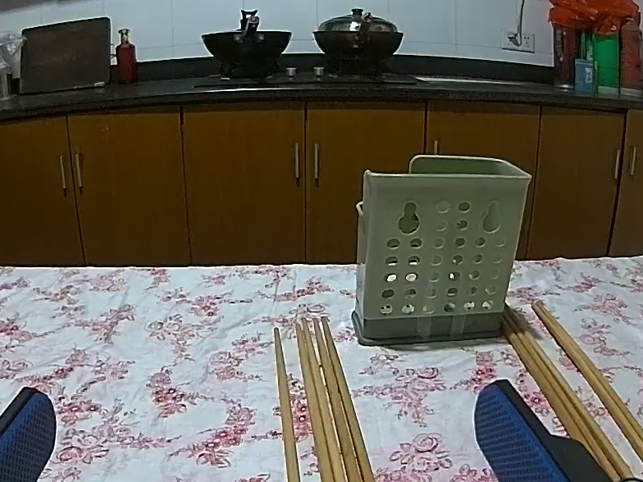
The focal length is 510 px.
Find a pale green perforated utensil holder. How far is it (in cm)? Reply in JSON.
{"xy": [440, 249], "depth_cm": 37.4}
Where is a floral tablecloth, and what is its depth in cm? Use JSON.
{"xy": [120, 368], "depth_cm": 37.7}
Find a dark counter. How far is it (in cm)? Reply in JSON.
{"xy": [350, 89], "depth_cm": 146.3}
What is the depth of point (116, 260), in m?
1.672
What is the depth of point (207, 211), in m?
1.608
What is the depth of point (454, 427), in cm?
30.0
